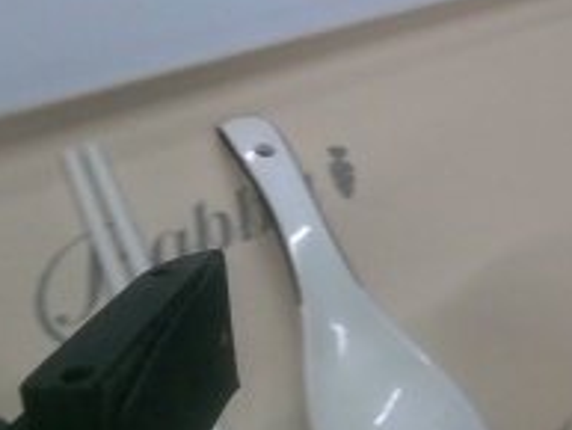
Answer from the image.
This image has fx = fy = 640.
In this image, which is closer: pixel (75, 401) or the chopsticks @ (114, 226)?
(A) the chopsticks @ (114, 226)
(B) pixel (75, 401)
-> B
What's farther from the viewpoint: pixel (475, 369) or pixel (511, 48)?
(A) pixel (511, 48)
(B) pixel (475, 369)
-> A
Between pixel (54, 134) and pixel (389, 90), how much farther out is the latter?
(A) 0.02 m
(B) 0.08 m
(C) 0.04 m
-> C
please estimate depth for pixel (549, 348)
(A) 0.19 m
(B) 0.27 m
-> A
